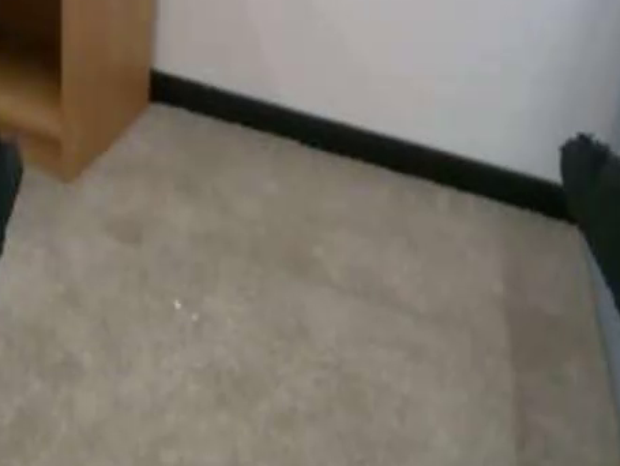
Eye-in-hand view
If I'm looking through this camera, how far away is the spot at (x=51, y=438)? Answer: 668mm.
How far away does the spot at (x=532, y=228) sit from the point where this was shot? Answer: 1174mm.
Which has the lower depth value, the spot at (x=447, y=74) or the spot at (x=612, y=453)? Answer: The spot at (x=612, y=453).
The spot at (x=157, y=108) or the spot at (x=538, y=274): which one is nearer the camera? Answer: The spot at (x=538, y=274).
